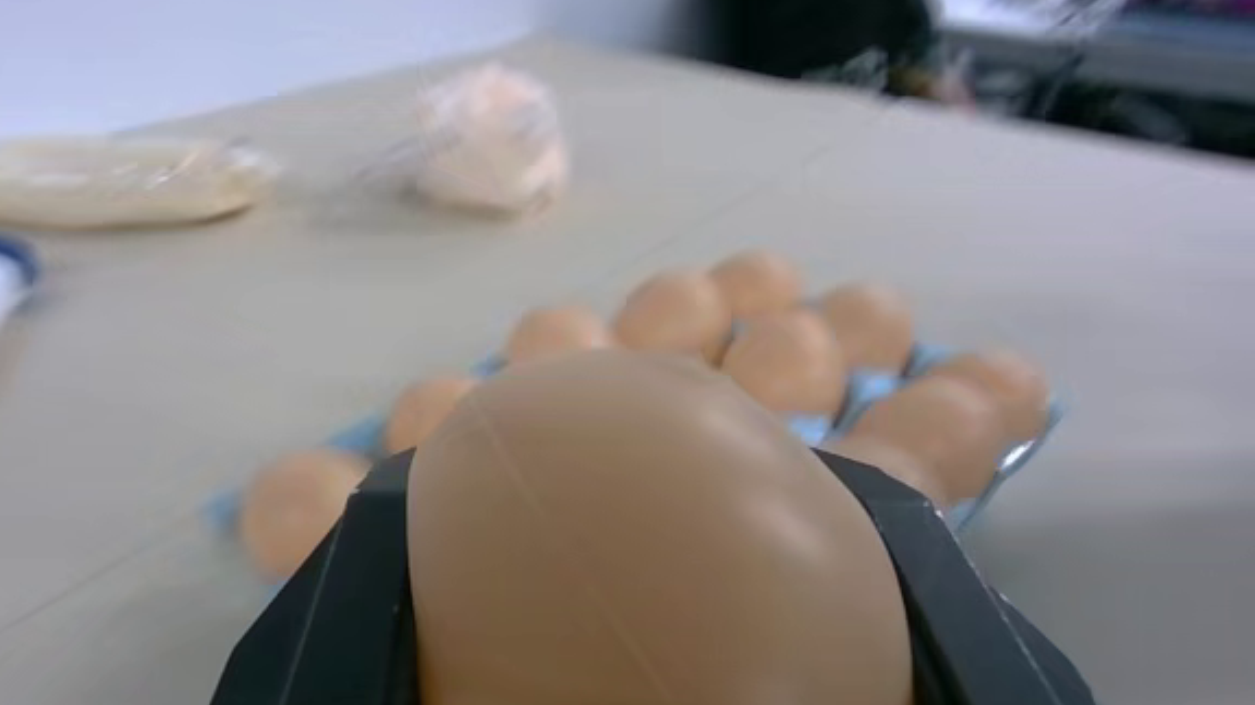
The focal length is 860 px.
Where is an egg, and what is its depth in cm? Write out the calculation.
Location: (291, 503)
Endpoints: (252, 558), (333, 450)
Apparent span = √((333 - 252)² + (558 - 450)²) = 135 px
Physical span ≈ 3.3 cm
Distance = focal length × physical span / apparent span = 860 × 3.3 / 135 = 21.0 cm
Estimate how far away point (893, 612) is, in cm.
6.5
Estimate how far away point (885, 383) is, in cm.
28.3
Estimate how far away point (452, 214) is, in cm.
50.2
